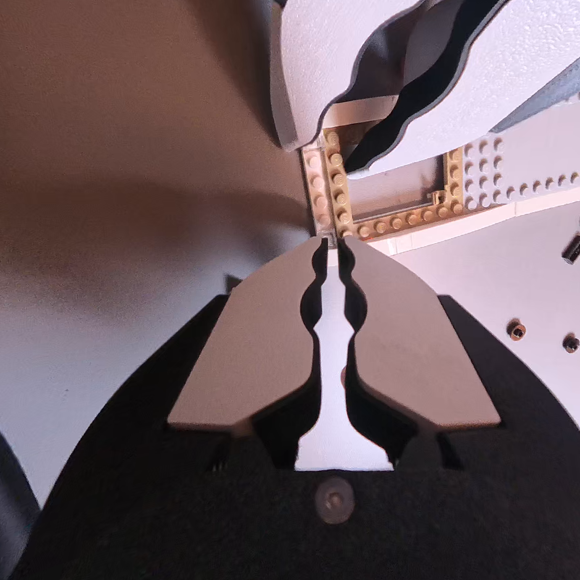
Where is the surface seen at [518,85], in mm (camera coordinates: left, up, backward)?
(-63, 57, -81)

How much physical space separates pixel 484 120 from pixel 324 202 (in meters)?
0.066

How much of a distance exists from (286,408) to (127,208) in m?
0.100

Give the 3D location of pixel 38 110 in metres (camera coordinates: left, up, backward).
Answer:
(0.079, 0.058, -0.116)

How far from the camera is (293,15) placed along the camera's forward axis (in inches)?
3.00

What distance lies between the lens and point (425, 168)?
0.146 m

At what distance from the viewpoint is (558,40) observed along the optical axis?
2.70 inches

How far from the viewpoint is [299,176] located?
138mm

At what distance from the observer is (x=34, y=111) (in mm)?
116

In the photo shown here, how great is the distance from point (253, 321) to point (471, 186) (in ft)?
0.403

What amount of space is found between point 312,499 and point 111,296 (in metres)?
0.118

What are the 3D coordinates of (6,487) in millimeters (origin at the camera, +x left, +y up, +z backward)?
(106, -75, -155)

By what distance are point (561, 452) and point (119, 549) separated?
0.229 feet

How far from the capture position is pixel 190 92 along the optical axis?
12.0 centimetres

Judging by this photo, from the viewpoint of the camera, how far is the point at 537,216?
0.167 meters

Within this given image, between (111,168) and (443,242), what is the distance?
0.146 m

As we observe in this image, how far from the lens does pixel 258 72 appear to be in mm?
121

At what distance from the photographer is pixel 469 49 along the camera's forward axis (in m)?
0.075
